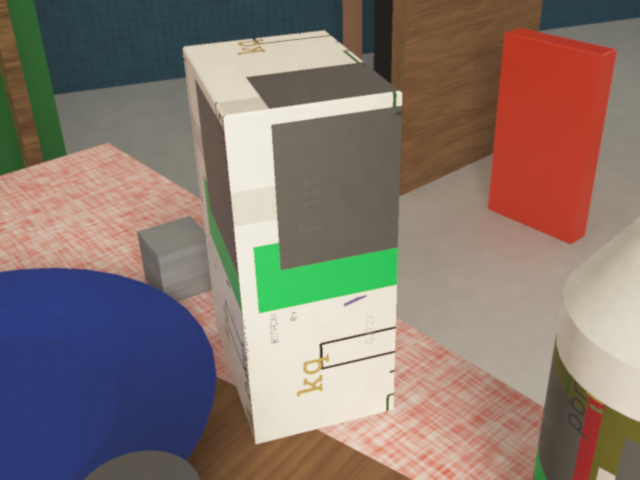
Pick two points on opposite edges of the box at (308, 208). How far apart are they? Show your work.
Real size ≈ 17.9 cm
Edge pixels: (287, 35), (334, 423)
Apparent size = sqrt((334 - 287)^2 + (423 - 35)^2) = 391 px
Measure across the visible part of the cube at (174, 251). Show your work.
Real size ≈ 4.7 cm
Edge pixels: (169, 222), (182, 299)
Apparent size = sqrt((182 - 169)^2 + (299 - 222)^2) = 78 px
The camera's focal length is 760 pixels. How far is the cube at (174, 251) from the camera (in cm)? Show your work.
Distance from the camera = focal length * real size / apparent size = 760 * 4.7 / 78 = 45.8 cm
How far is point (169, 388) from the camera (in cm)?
36.0
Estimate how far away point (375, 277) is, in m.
0.318
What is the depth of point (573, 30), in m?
4.047
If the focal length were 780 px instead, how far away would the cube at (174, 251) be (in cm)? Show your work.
Distance from the camera = focal length * real size / apparent size = 780 * 4.7 / 78 = 47.0 cm
